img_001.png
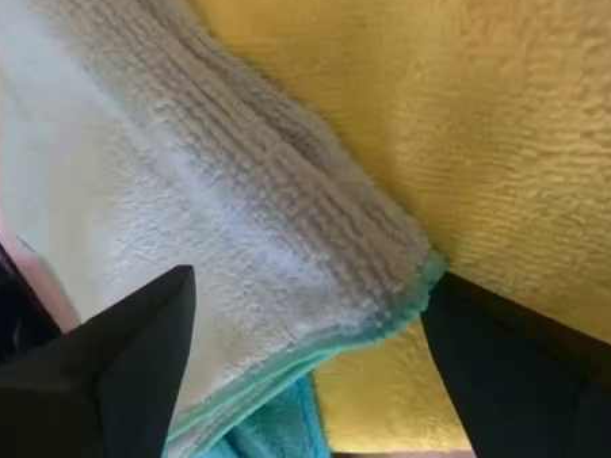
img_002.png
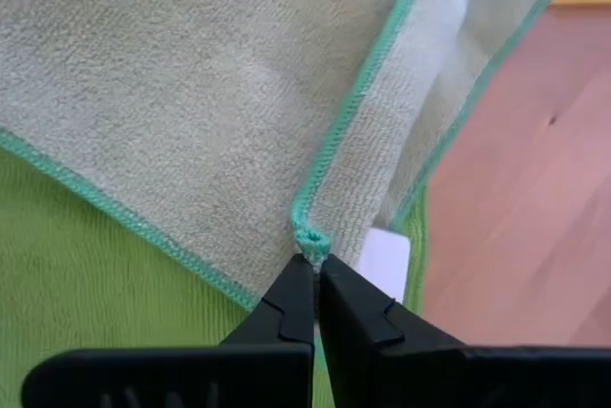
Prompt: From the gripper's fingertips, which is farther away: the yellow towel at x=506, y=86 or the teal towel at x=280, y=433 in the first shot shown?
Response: The teal towel

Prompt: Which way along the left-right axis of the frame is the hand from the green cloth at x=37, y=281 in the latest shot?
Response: Right

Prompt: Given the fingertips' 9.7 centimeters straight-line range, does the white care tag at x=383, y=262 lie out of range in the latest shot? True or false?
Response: False

